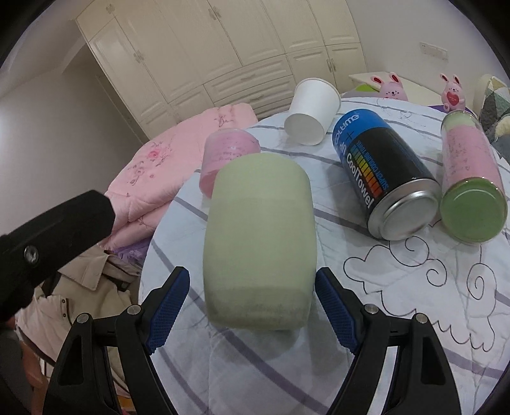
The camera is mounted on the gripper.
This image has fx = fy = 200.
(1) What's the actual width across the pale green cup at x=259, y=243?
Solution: 6.5 cm
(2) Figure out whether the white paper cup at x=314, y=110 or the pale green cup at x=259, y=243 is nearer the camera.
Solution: the pale green cup
